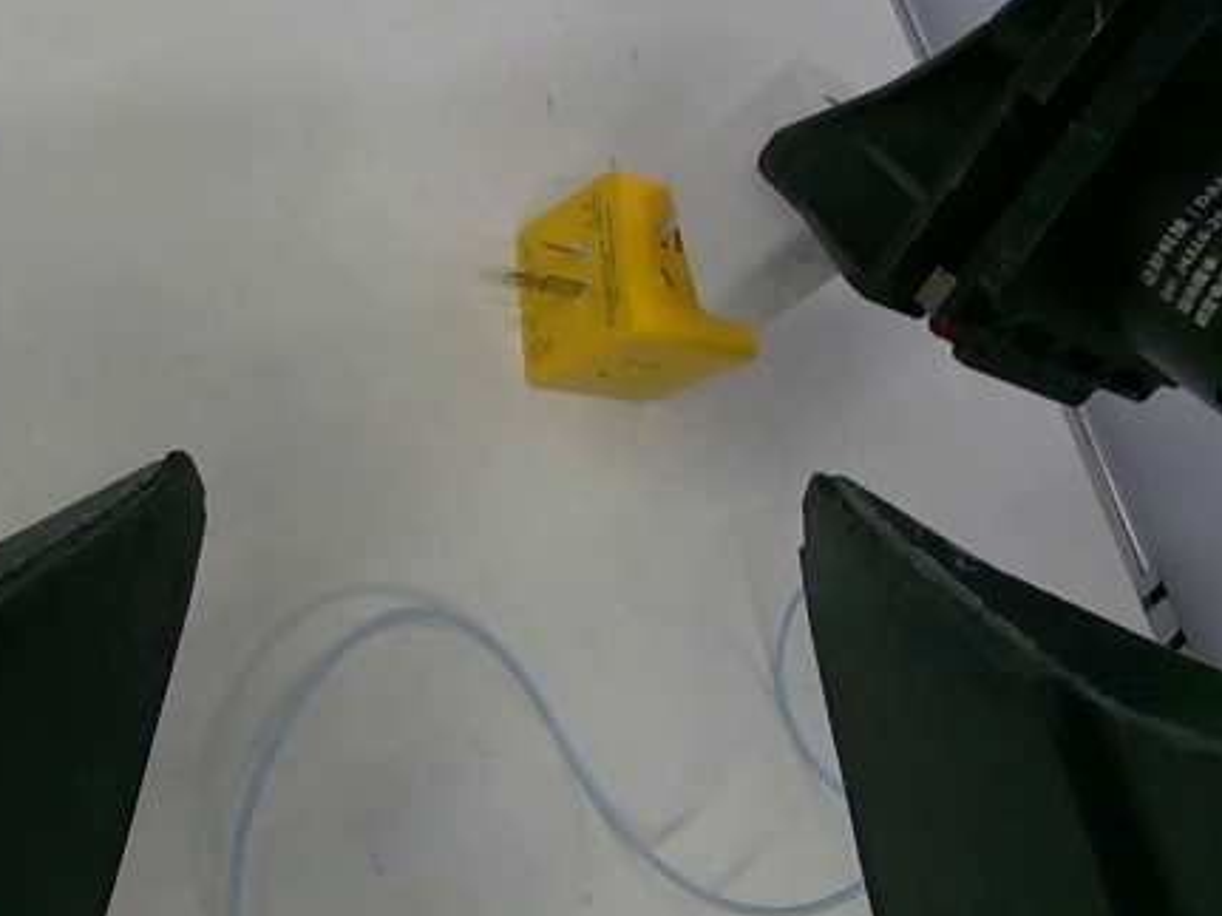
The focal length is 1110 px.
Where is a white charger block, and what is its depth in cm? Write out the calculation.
Position in the image: (758, 262)
Endpoints: (743, 320), (765, 83)
Size in pixels = √((765 − 743)² + (320 − 83)²) = 238 px
Physical size ≈ 7.0 cm
Depth = focal length × physical size / size in pixels = 1110 × 7.0 / 238 = 32.6 cm
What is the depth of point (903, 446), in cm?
51.1
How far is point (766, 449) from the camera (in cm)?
45.4
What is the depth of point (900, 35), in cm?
62.4
